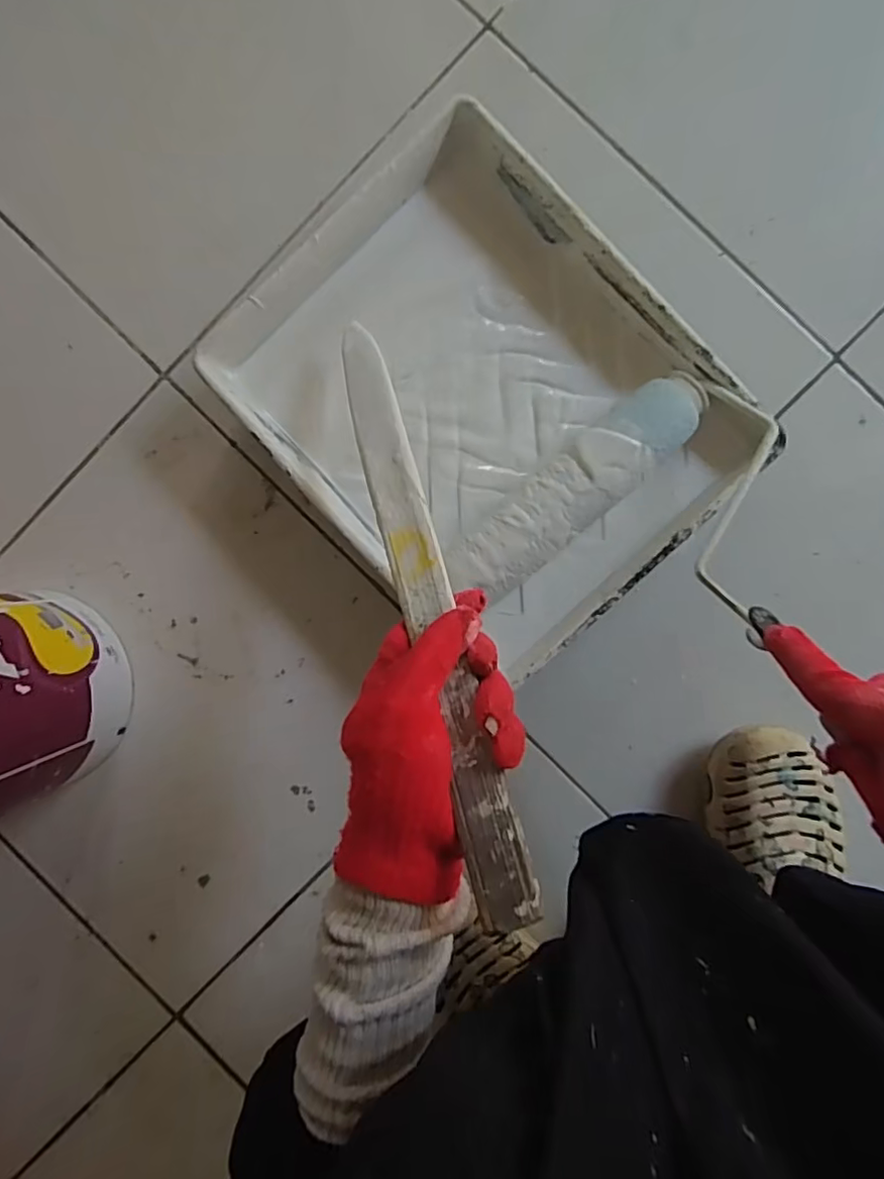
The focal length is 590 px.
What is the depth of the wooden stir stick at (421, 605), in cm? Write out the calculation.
Edge pixels: (354, 325), (518, 930)
Actual size ≈ 35.6 cm
Apparent size = √((518 - 354)² + (930 - 325)²) = 627 px
Distance from the camera = focal length × actual size / apparent size = 590 × 35.6 / 627 = 33.5 cm
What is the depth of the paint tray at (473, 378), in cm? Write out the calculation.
Edge pixels: (318, 227), (643, 578)
Actual size ≈ 37.5 cm
Apparent size = √((643 - 318)² + (578 - 227)²) = 478 px
Distance from the camera = focal length × actual size / apparent size = 590 × 37.5 / 478 = 46.3 cm
